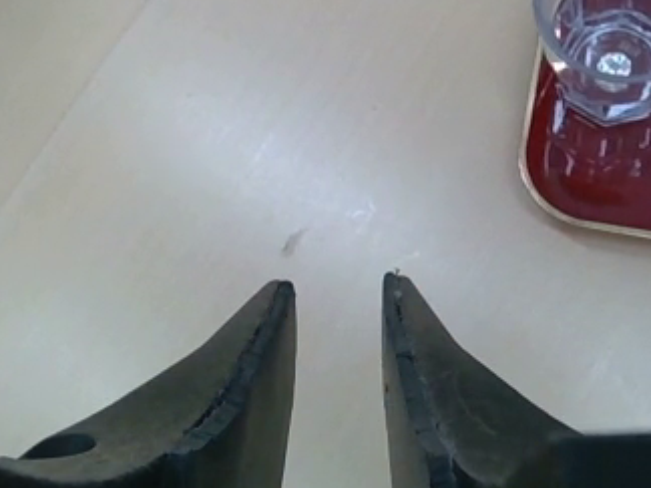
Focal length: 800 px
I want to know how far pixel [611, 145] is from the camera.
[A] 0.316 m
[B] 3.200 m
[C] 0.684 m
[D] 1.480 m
A
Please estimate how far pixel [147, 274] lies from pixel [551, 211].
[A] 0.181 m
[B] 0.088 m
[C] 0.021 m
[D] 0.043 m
A
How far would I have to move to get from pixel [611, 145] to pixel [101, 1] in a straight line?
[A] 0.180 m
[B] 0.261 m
B
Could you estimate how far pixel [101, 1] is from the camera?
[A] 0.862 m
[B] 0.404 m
B
